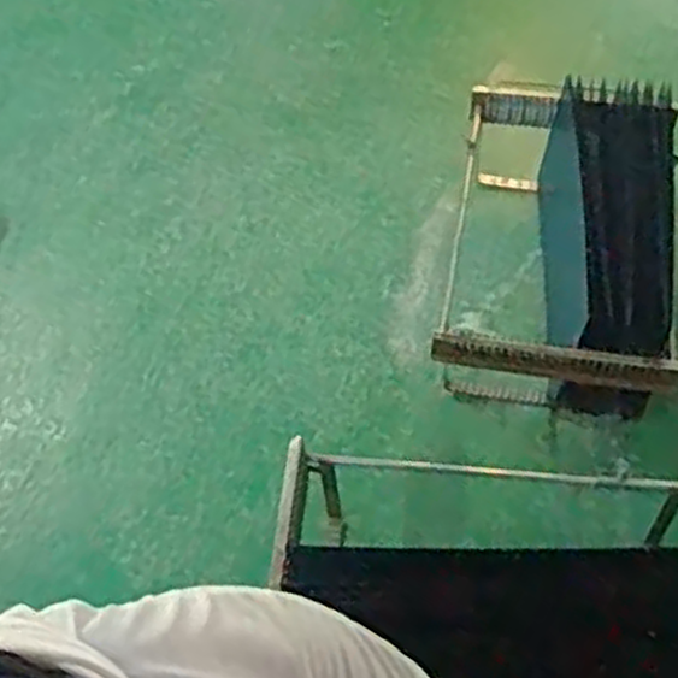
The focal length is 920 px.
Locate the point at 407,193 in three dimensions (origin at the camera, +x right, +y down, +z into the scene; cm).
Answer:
(16.0, -33.9, 213.6)

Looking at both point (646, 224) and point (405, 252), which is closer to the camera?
point (646, 224)

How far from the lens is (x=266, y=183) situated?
218.5cm

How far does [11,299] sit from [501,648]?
4.227 feet

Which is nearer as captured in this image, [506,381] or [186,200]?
[506,381]

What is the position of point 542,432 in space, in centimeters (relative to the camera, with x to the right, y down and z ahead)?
(39.2, 18.0, 179.7)

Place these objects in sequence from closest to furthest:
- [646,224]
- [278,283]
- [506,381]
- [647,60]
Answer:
[646,224] → [506,381] → [278,283] → [647,60]

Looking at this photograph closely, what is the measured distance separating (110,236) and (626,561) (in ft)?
4.377

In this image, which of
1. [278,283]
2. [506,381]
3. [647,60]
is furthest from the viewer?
[647,60]

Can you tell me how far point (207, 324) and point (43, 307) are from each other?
14.84 inches

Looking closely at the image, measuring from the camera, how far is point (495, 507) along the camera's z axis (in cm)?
168.6

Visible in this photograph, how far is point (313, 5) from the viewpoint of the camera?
2.592 metres

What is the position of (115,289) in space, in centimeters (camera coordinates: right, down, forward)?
(-49.5, -10.9, 202.6)

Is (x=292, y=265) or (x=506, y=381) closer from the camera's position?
(x=506, y=381)

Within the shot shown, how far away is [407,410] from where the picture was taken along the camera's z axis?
176.2 centimetres

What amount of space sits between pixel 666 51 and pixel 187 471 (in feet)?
5.339

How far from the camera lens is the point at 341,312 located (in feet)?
6.416

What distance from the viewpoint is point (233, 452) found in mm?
1771

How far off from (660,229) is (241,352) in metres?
0.846

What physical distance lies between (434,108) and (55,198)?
95.1 cm

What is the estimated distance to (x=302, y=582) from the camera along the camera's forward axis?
53.58 inches

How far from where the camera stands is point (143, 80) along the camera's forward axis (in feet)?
8.012

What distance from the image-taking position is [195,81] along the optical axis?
243.9 centimetres
